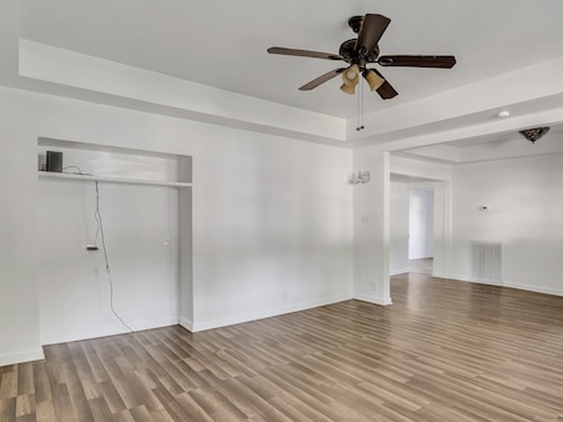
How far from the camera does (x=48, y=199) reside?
4.32 meters

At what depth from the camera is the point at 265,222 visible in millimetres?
5372

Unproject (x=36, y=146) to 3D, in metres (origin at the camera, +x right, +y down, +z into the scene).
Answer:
(-2.41, -0.64, 3.92)

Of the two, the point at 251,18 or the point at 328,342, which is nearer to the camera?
the point at 251,18

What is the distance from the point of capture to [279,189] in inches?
217

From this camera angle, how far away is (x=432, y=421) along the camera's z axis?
8.16 ft

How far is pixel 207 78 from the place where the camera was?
4.17 m

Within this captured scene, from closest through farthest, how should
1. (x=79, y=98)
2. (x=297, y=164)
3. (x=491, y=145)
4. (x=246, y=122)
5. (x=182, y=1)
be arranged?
(x=182, y=1) < (x=79, y=98) < (x=246, y=122) < (x=297, y=164) < (x=491, y=145)

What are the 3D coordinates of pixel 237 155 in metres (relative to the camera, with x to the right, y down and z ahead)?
(-0.58, -0.76, 5.11)

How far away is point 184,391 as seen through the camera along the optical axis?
10.3 ft

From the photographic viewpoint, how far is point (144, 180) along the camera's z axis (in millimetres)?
4666

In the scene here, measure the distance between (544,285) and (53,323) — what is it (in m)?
7.72

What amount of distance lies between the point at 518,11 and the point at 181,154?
377 centimetres

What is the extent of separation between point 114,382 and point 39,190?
7.45 feet

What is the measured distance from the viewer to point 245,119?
15.5ft

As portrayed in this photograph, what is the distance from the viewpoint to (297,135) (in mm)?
5421

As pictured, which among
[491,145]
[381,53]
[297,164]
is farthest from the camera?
[491,145]

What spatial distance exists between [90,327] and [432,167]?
22.5 feet

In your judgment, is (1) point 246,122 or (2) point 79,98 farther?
(1) point 246,122

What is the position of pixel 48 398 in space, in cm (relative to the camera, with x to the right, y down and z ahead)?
(-181, 147, 309)

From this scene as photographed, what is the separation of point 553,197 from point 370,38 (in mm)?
5919

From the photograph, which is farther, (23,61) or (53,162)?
(53,162)

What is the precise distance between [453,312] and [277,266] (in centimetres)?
272
